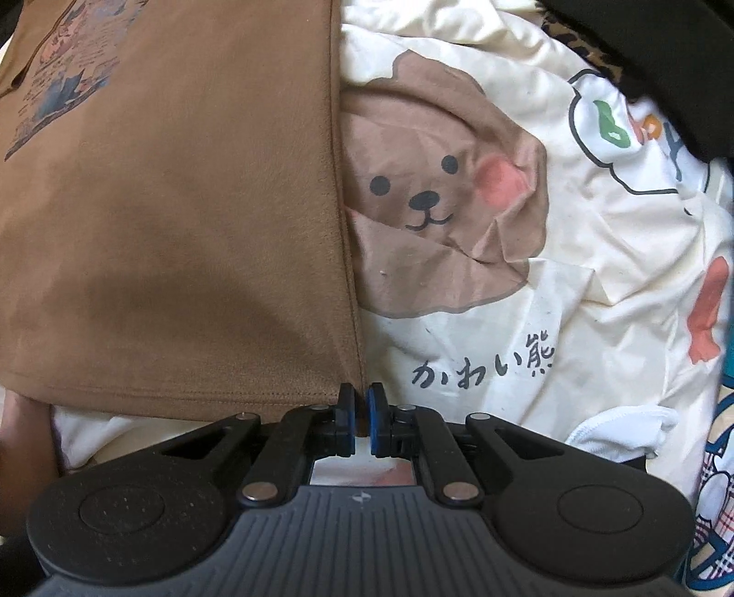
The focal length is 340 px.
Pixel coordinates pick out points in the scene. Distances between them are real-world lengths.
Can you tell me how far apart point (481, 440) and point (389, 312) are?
83 millimetres

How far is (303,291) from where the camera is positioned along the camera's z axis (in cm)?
13.3

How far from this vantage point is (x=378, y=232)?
145 millimetres

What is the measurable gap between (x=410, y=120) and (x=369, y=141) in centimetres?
2.5

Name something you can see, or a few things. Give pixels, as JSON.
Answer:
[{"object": "bear-print sheet", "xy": [459, 322]}]

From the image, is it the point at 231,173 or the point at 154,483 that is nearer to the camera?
the point at 154,483

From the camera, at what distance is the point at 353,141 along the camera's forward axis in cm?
14.4

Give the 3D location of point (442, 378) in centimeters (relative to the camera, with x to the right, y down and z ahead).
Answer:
(3.6, 2.6, 15.2)

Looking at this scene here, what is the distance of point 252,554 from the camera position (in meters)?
0.040

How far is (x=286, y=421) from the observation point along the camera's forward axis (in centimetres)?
8.4

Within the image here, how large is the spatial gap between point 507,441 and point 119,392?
0.549 ft

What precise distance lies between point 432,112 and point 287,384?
0.474 feet

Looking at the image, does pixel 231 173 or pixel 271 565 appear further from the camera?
pixel 231 173

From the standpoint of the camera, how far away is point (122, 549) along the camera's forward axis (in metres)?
0.035

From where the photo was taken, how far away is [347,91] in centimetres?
15.2

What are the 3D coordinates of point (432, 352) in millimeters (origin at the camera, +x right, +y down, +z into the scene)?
(32, 14, 152)

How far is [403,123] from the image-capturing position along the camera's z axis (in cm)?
15.0
